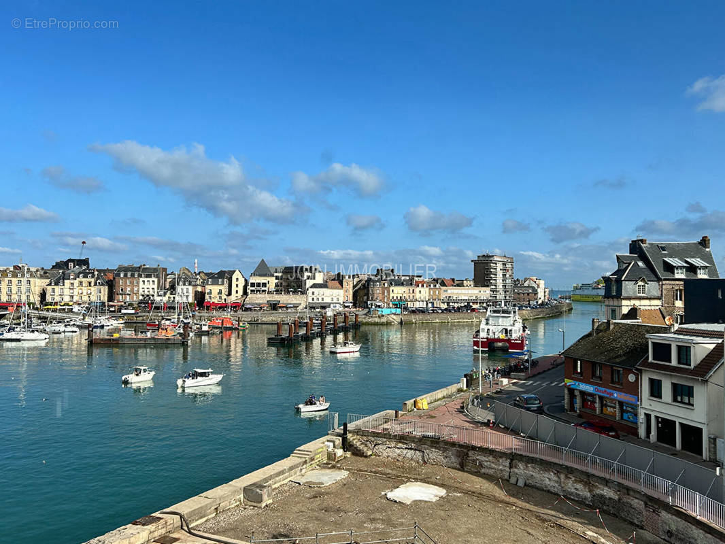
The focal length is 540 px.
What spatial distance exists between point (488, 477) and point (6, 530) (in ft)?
78.0

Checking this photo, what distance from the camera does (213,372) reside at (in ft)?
228

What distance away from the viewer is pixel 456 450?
29.8 m

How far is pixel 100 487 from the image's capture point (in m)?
30.2

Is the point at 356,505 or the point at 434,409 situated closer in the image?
the point at 356,505

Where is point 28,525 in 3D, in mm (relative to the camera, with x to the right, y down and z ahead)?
(-16132, 12226, 25828)

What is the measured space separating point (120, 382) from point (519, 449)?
162 ft

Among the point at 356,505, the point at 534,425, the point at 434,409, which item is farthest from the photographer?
the point at 434,409

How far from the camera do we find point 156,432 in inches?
1631

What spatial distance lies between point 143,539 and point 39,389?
143ft

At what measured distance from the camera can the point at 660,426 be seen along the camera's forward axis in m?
29.6

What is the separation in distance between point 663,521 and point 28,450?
124 feet

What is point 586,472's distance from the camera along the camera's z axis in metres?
24.9

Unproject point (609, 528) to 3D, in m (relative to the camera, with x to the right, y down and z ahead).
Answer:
(10.51, 10.91, 22.81)

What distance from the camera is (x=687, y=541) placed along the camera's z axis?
2052 centimetres

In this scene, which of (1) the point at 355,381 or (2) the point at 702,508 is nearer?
(2) the point at 702,508

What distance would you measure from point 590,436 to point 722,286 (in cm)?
2327

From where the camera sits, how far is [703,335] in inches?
1200

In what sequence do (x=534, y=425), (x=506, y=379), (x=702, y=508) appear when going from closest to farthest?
(x=702, y=508) < (x=534, y=425) < (x=506, y=379)

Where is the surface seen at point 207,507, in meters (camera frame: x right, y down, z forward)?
(-6.81, 10.33, 23.45)

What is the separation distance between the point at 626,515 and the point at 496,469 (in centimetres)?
674

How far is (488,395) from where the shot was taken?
44.2m

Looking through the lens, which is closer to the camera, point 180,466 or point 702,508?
point 702,508
